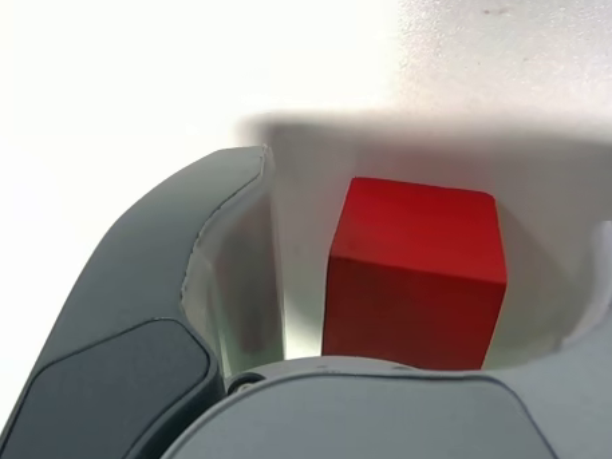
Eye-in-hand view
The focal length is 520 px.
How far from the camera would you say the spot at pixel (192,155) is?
0.162 meters.

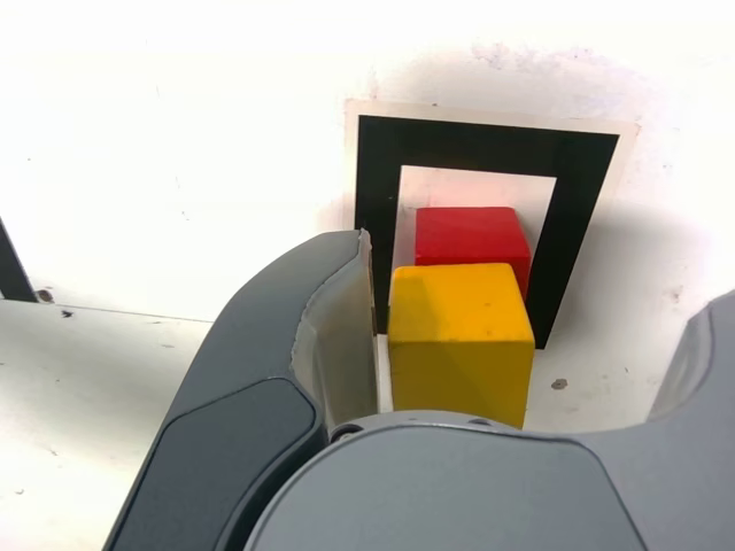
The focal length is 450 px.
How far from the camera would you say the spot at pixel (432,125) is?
0.170 meters.

